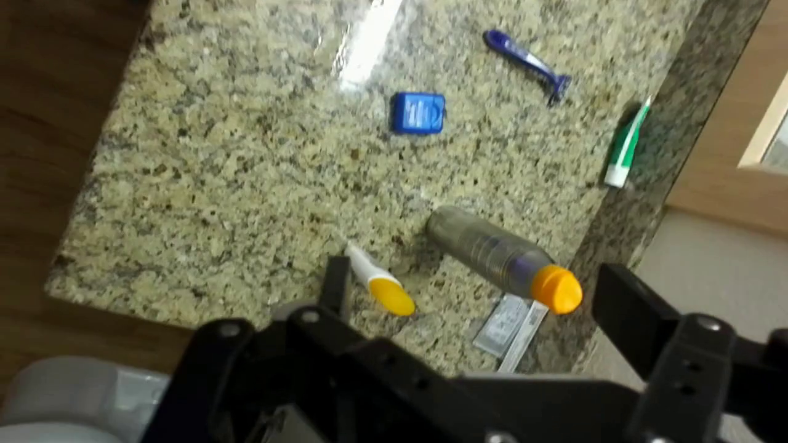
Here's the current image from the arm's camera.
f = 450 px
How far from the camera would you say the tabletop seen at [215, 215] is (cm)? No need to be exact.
42 cm, roughly.
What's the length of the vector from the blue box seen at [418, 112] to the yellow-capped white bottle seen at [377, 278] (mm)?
I get 172 mm.
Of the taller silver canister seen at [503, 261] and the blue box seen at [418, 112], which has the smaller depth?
The closer one is the taller silver canister.
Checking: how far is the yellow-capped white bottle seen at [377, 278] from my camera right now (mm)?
About 401 mm.
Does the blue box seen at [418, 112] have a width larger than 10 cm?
No
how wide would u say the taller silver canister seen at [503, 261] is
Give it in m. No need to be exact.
Roughly 0.05 m.
